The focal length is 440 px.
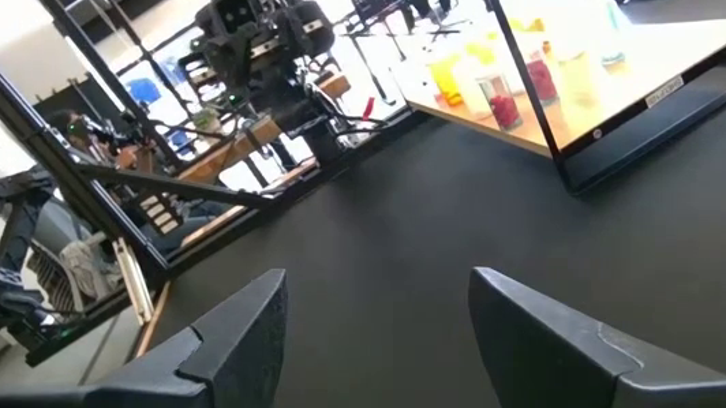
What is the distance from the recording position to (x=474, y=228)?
400 mm

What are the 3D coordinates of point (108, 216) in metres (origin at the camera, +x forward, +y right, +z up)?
(0.744, -0.437, -0.021)

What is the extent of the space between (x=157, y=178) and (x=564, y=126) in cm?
63.5

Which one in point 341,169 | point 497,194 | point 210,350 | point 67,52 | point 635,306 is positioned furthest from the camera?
point 67,52

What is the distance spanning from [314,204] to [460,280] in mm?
370

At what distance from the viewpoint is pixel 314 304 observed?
0.424 metres

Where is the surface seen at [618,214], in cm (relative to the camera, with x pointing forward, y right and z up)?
(32.4, 18.4, -0.8)

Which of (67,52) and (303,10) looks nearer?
(303,10)

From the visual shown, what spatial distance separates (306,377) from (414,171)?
1.032ft

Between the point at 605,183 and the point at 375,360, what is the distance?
0.231 m

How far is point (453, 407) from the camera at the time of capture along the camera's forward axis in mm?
257

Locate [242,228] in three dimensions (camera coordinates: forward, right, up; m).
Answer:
(0.776, -0.214, -0.044)

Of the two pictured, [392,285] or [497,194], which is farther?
[497,194]

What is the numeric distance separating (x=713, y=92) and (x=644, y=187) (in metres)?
0.140

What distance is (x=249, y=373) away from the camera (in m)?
0.070

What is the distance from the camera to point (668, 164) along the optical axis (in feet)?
1.130

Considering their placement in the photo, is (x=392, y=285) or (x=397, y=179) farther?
(x=397, y=179)

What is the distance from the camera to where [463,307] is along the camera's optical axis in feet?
1.058

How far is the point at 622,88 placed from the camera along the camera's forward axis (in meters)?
0.384

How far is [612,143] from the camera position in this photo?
40.5 centimetres

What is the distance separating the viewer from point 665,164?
1.133 feet

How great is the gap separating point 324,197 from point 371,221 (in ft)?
0.611

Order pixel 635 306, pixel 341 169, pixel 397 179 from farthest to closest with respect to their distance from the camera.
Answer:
pixel 341 169, pixel 397 179, pixel 635 306
